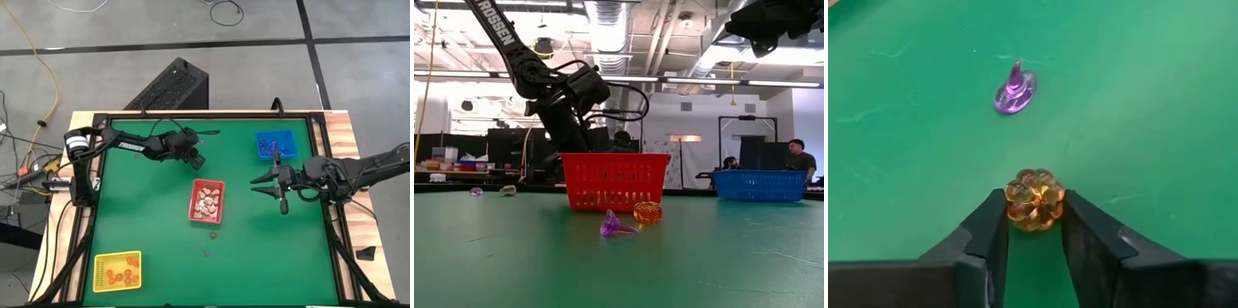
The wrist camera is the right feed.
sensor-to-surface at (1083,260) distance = 8.0 centimeters
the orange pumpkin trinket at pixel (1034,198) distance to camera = 9.7 centimeters
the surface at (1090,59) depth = 12.6 centimeters
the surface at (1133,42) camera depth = 13.0 centimeters
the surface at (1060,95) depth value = 12.0 centimeters
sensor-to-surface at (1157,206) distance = 10.6 centimeters
